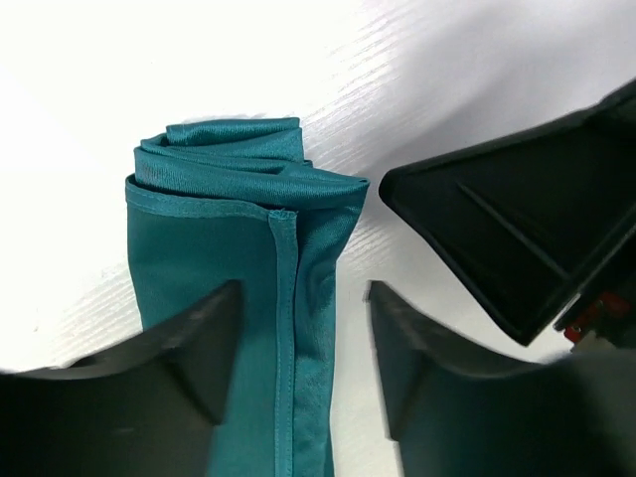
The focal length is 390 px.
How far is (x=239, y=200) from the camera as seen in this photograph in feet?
0.501

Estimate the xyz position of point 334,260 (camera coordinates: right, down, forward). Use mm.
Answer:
(6, 8, 177)

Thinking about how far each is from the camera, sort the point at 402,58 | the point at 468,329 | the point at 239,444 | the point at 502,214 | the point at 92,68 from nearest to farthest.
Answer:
the point at 468,329
the point at 502,214
the point at 92,68
the point at 402,58
the point at 239,444

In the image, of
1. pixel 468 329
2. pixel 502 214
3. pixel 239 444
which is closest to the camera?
pixel 468 329

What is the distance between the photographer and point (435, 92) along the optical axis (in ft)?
0.609

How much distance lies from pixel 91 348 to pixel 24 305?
0.387 ft

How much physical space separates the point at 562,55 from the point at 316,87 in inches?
5.10

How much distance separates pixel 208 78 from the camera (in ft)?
0.533

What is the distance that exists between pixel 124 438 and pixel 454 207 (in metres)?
0.114

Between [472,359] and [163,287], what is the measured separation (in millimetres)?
129

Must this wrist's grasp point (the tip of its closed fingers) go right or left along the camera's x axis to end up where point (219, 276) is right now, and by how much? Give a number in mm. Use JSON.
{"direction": "left", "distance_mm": 37}

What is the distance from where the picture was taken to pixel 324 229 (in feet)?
0.539

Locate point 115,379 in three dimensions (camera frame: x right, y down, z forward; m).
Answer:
(-0.042, 0.028, 0.079)

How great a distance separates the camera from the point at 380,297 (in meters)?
0.147

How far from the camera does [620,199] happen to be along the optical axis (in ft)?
0.305

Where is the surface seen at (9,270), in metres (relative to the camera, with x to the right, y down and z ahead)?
(-0.133, 0.011, 0.164)

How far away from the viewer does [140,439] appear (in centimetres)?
9.0

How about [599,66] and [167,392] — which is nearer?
[167,392]

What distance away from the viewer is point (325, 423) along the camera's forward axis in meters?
0.209

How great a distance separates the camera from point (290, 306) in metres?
0.174

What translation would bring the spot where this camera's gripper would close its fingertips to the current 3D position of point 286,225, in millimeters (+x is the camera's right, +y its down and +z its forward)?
(-8, -24, 6)

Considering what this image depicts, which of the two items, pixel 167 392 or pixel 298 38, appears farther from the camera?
pixel 298 38

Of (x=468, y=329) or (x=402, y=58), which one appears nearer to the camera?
(x=468, y=329)

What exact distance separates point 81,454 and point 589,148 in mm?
129

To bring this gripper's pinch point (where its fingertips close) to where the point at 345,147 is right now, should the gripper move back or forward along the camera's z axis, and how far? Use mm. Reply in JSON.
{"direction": "forward", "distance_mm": 33}

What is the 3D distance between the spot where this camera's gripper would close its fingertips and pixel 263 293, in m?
0.028

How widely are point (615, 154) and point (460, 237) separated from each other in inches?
1.95
